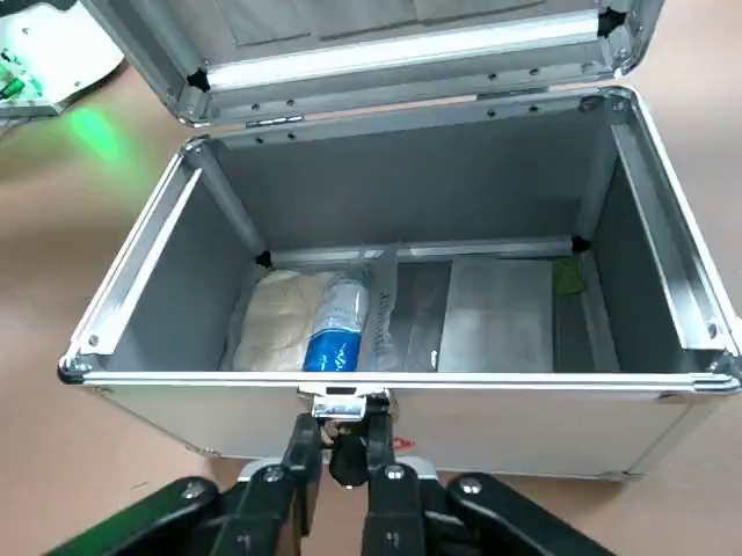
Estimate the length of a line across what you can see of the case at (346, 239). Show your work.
Real span ≈ 25.2 cm
Edges: (128, 239), (702, 239)
Apparent span = 702 − 128 = 574 px
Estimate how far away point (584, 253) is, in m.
0.294
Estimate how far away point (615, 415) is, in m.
0.150
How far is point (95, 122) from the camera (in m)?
0.594
